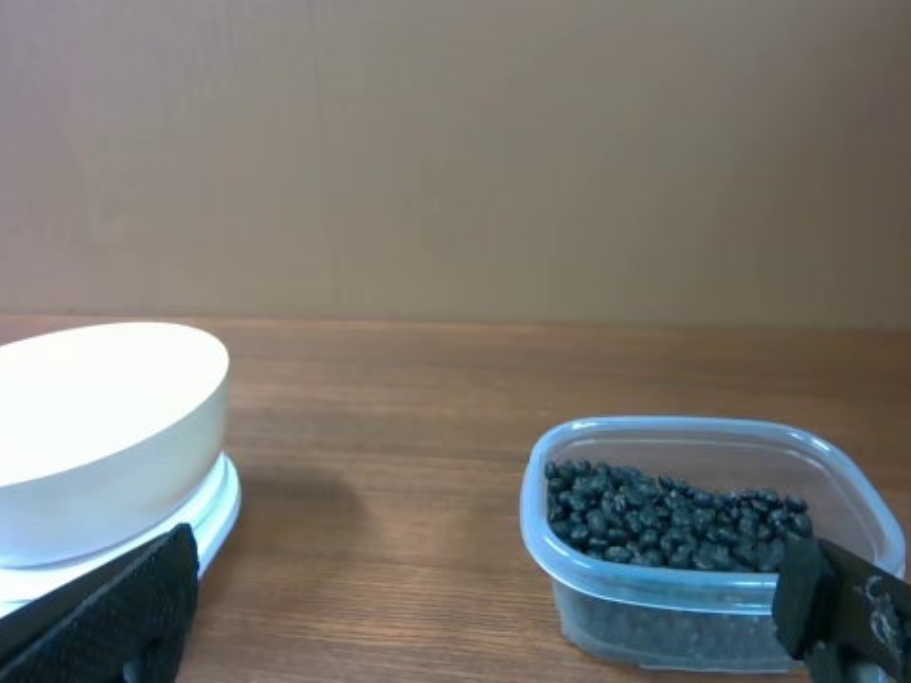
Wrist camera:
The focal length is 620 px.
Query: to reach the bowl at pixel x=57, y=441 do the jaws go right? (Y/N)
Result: N.
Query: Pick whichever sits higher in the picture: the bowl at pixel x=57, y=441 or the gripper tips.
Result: The bowl at pixel x=57, y=441 is higher in the picture.
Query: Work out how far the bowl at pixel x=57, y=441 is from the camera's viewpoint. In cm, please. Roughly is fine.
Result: The camera is 37 centimeters from the bowl at pixel x=57, y=441.
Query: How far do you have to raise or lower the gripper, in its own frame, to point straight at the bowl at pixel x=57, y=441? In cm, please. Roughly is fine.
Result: For the arm to point straight at the bowl at pixel x=57, y=441, its up/down shift in the gripper's own frame is 14 centimeters down.
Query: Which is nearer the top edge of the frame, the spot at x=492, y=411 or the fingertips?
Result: The spot at x=492, y=411 is nearer the top of the frame than the fingertips.
